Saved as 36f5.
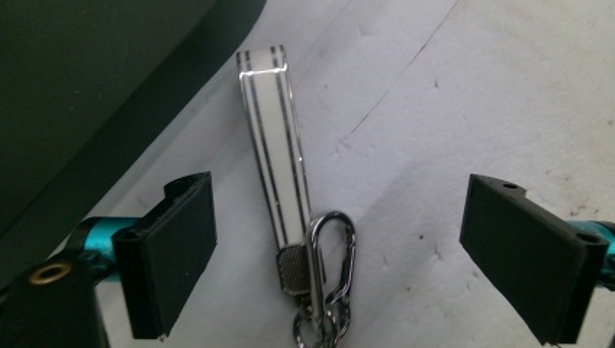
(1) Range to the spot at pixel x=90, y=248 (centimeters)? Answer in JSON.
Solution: {"result_cm": 7.1}
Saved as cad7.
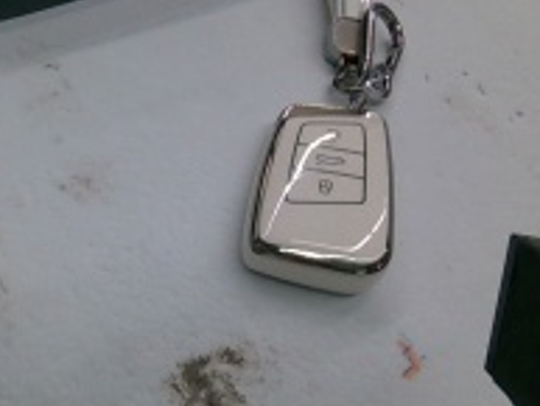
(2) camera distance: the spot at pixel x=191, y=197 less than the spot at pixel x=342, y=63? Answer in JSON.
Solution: {"result": true}
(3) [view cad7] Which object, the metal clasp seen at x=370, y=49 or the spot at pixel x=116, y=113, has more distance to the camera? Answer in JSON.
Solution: {"result": "metal clasp seen at x=370, y=49"}
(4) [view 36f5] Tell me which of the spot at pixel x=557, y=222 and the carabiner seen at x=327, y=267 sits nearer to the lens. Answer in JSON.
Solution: {"result": "spot at pixel x=557, y=222"}
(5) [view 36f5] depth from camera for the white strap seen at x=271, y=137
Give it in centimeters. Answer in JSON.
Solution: {"result_cm": 11.1}
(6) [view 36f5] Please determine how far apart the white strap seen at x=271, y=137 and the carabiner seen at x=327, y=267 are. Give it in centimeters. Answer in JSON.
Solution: {"result_cm": 5.4}
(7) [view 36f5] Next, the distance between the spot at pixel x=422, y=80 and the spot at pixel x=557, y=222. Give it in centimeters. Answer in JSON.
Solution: {"result_cm": 8.3}
